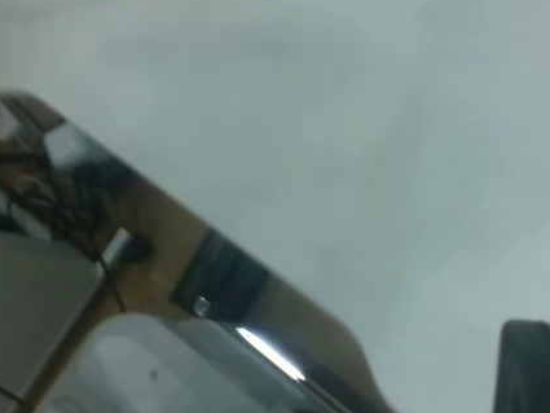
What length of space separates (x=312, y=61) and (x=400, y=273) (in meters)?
0.163

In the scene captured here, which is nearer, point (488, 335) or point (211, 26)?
point (488, 335)

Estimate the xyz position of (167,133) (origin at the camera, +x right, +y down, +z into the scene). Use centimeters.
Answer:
(-8.0, -5.4, 58.4)

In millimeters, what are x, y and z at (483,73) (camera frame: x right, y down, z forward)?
(137, -88, 512)

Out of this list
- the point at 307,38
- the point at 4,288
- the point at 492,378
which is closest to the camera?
the point at 492,378

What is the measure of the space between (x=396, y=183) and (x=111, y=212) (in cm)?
122.9

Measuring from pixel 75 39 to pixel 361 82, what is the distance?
0.238 m

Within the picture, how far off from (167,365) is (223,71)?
0.346 metres

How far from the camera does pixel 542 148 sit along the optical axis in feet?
1.612

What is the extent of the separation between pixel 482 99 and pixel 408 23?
7.5cm

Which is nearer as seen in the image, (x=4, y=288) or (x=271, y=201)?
(x=271, y=201)

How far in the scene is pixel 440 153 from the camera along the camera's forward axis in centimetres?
51.3

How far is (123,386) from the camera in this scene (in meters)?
0.809

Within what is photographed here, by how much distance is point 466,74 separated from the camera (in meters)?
0.516

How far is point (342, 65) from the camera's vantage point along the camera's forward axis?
54.7cm

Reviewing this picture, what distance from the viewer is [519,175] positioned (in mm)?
494

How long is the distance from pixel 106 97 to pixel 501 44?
29.4 centimetres

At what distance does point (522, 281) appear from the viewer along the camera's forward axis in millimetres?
482

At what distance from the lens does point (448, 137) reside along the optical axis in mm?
513

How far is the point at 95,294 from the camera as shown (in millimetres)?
1603

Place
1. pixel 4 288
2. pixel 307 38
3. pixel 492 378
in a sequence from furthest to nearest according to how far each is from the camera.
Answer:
pixel 4 288
pixel 307 38
pixel 492 378

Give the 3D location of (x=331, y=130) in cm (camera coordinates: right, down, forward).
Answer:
(3.9, -5.3, 54.2)

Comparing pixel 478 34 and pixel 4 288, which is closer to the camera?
pixel 478 34
